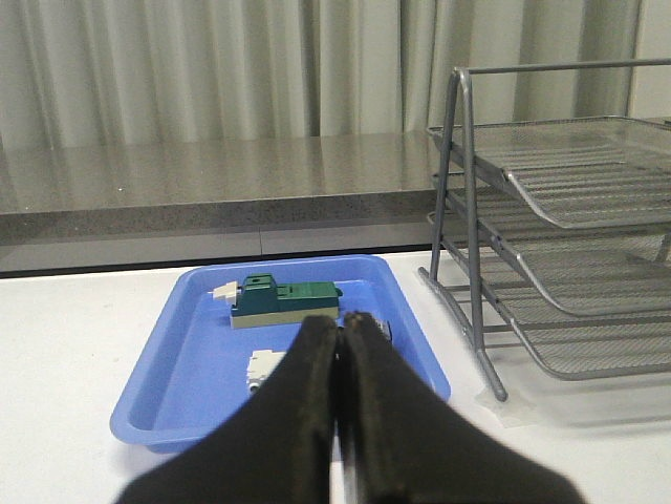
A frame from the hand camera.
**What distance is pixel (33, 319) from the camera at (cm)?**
That's 62.2 centimeters.

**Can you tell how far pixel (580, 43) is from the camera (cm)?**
Approximately 131.3 centimeters.

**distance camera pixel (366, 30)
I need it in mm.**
Estimated at 1264 millimeters.

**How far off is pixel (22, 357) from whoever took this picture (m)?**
Pixel (22, 357) sits about 0.541 meters away.

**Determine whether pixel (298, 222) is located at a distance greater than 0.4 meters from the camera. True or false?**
true

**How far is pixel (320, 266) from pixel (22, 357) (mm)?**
My estimate is 345 millimeters.

